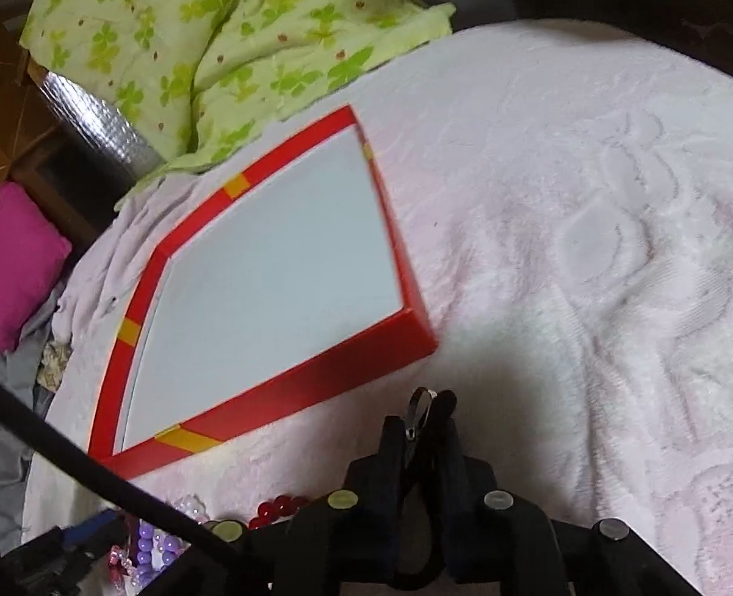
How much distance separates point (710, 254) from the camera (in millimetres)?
104

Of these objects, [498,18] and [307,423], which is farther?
[498,18]

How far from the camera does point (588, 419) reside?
101mm

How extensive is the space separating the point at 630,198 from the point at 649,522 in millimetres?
143

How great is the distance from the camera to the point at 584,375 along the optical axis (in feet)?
0.363

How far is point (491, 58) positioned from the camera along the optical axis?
0.332 m

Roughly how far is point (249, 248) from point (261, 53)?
622mm

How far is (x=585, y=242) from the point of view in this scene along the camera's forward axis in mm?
143

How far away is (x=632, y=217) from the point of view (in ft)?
0.447

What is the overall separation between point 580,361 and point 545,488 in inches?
1.83

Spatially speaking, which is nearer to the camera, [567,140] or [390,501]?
[390,501]

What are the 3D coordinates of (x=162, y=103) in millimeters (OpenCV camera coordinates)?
(-505, -473, 721)

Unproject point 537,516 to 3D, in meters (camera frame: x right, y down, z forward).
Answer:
(0.034, 0.044, 0.061)

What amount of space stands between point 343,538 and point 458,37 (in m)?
0.607

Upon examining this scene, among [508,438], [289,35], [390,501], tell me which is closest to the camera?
[390,501]

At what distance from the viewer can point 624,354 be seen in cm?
10.6

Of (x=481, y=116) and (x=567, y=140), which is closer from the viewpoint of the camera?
(x=567, y=140)

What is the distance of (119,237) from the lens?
1.836 ft

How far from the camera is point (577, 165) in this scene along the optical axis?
173mm

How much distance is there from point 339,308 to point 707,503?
7.00 inches

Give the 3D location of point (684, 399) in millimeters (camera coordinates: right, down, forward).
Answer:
(102, 31, 86)

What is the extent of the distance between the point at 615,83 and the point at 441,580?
0.326 metres

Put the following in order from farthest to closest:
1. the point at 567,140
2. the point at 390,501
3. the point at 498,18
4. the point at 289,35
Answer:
the point at 498,18
the point at 289,35
the point at 567,140
the point at 390,501
